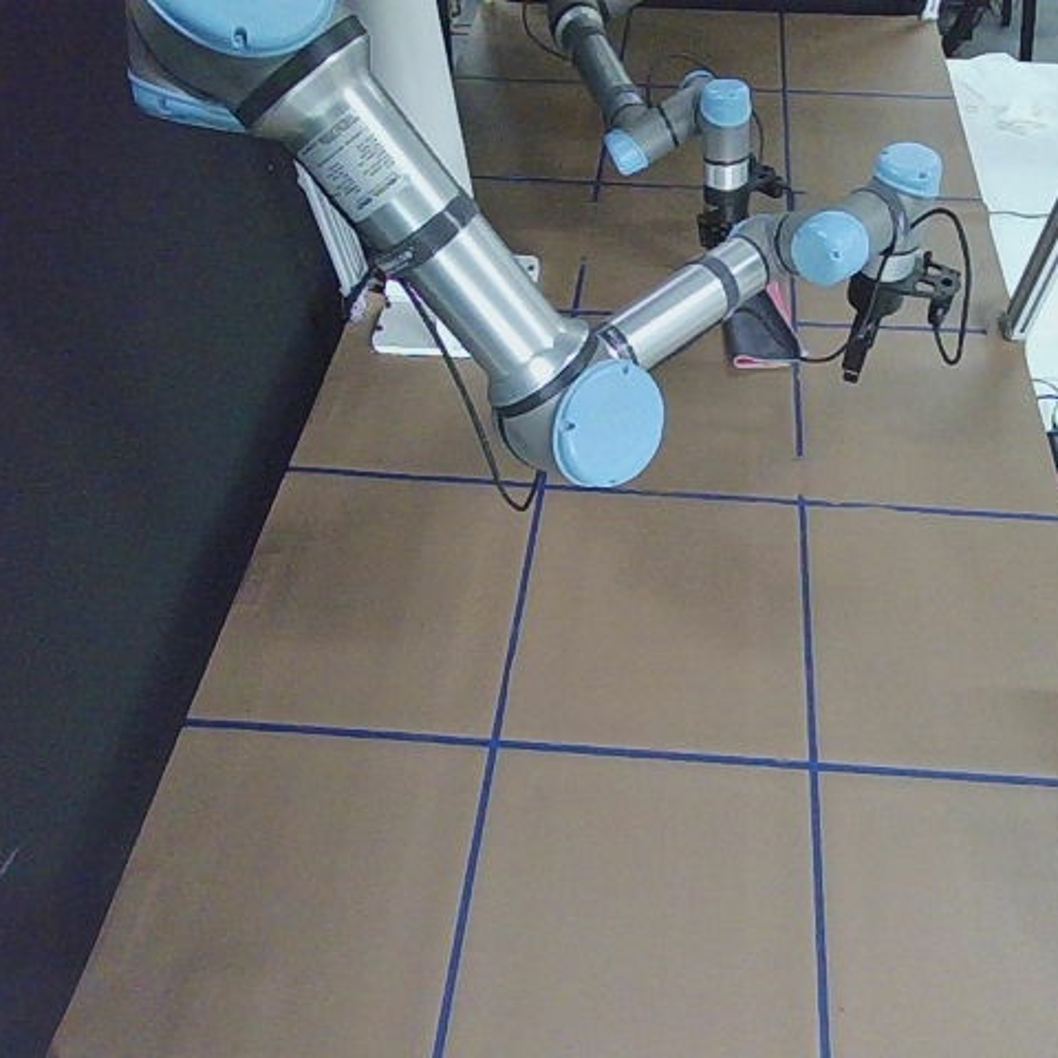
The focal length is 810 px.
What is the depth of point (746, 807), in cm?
97.8
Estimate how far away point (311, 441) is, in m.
1.305
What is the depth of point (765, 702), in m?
1.057
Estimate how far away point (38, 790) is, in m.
0.922
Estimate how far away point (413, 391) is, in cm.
137.2
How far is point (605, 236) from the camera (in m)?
1.619
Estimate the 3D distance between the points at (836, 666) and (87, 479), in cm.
94.2
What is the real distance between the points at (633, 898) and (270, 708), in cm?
52.3
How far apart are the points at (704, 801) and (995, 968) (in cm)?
35.5
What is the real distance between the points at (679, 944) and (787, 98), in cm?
180.5
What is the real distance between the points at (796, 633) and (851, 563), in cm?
14.7
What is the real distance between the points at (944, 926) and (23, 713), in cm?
103.5
